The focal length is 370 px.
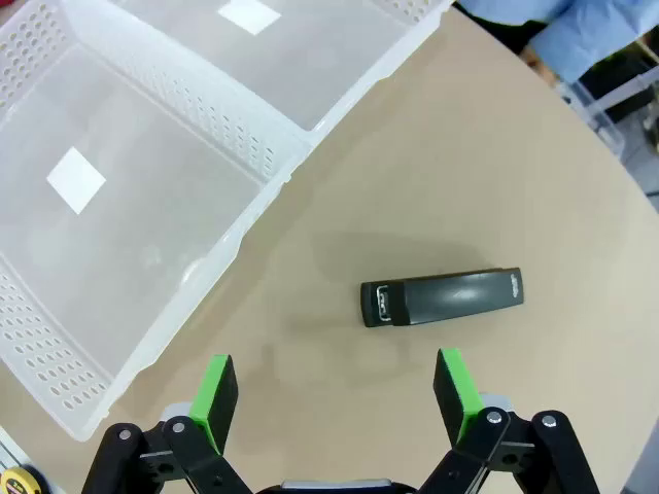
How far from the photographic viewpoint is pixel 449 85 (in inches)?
12.07

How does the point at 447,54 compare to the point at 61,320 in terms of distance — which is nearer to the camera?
the point at 61,320

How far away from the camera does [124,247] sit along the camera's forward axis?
243 mm

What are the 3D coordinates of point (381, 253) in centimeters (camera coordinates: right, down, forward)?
(3.8, -0.1, 27.4)

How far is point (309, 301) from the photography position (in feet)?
0.857

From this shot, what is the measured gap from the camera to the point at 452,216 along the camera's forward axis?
0.943 feet

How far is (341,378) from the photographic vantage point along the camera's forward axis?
25.7cm

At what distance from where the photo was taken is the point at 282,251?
10.36 inches

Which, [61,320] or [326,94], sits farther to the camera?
[326,94]

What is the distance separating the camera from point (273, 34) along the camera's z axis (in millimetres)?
285

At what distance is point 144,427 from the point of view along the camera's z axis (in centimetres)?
22.8

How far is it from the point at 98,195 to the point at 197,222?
0.281ft

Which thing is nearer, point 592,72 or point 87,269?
point 87,269

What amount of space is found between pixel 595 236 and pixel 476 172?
0.509ft

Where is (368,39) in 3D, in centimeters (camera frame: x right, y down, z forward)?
(3.4, -19.4, 29.8)

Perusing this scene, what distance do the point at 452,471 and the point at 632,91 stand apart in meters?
1.776

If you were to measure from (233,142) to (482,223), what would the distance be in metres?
0.205

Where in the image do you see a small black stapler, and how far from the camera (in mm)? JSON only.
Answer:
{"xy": [443, 296], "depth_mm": 221}
